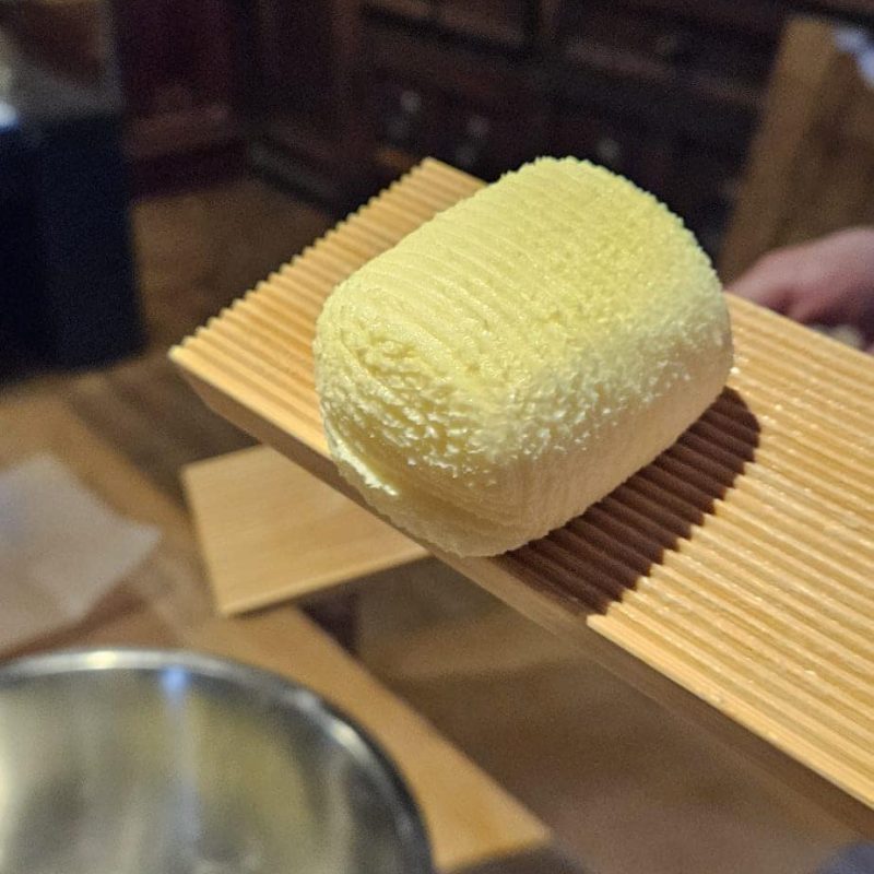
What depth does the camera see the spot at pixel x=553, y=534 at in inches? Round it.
12

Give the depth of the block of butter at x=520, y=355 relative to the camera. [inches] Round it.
11

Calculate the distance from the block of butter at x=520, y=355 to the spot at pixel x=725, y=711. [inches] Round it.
3

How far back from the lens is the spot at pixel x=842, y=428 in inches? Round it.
12

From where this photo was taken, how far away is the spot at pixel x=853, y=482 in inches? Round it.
12

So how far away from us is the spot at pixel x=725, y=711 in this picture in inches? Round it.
11

